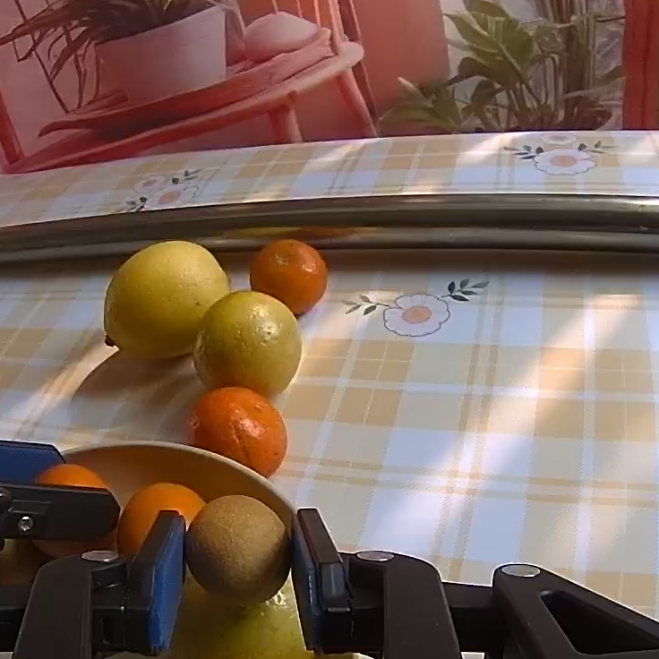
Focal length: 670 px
> what depth is the tangerine seen at (235, 424) at
Roughly is fine. Write numbers in words.
Ten inches.
